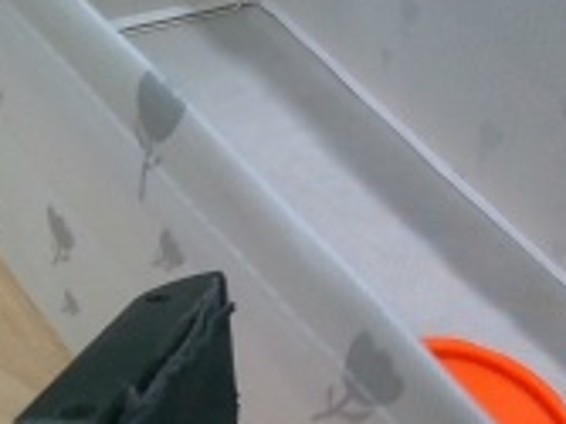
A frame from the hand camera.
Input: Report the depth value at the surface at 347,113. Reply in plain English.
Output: Maybe 524 mm.
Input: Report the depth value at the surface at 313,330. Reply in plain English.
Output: Maybe 188 mm.
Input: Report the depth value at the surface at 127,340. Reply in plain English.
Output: Maybe 83 mm.
